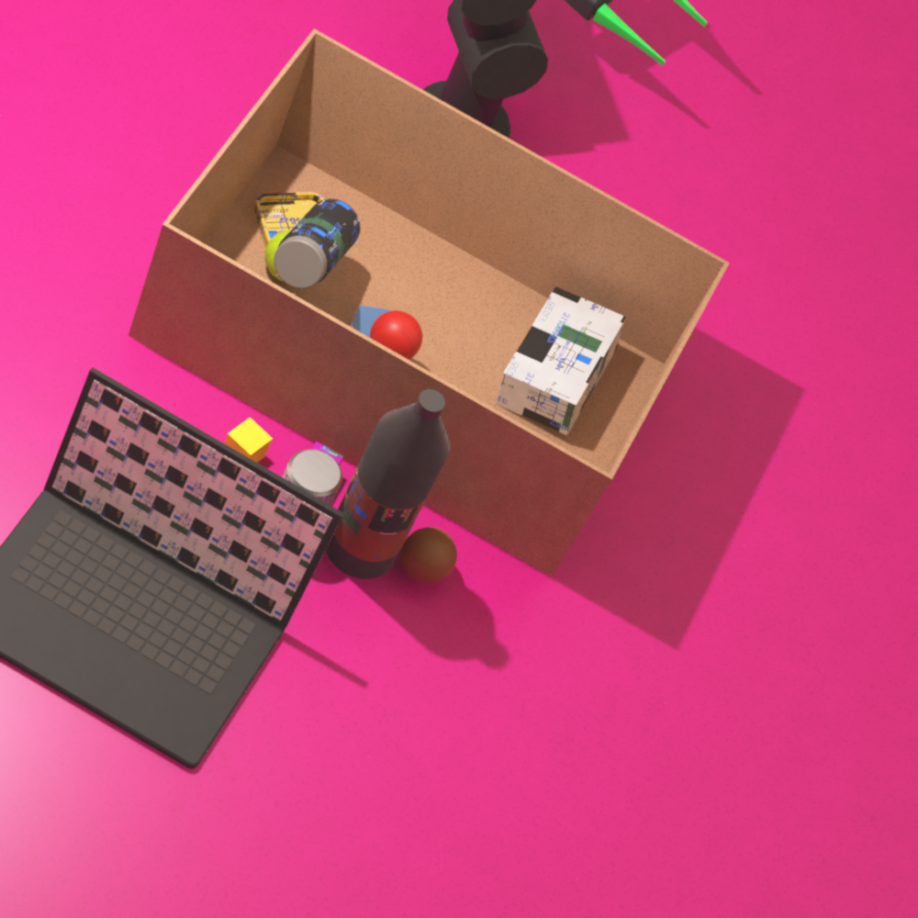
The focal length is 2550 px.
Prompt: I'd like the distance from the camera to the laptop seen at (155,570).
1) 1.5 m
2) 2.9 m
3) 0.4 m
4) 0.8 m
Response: 2

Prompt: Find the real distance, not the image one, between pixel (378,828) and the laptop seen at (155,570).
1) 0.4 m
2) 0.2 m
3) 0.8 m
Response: 1

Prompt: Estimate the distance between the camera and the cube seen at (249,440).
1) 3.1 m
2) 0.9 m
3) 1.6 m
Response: 1

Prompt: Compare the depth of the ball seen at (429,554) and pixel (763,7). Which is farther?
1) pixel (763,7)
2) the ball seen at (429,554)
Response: 1

